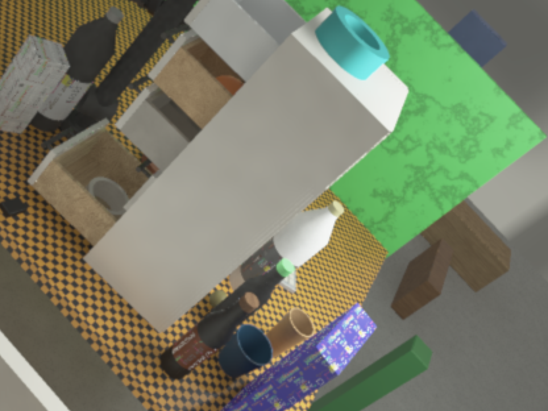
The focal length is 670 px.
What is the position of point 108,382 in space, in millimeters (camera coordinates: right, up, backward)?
(-508, -541, -2052)

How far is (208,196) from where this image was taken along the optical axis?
1.12 metres

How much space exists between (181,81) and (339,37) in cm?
26.5

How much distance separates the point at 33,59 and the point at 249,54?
44.4 cm

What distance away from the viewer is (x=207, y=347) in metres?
1.17

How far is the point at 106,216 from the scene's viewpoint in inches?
48.50

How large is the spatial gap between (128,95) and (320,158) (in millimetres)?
833

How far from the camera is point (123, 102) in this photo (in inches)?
65.65

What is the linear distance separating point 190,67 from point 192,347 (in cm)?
48.5

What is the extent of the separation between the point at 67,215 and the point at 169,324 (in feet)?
0.93

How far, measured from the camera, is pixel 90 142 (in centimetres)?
134.0

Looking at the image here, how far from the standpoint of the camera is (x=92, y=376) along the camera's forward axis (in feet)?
6.65

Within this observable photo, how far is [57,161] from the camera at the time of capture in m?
1.22

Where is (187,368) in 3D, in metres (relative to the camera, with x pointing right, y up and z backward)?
(-0.156, -0.291, -1.209)

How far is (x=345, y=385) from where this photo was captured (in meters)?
2.49

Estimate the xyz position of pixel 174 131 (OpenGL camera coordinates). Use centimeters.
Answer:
(-16.9, 12.6, -111.7)

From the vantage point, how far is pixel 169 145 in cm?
113.1
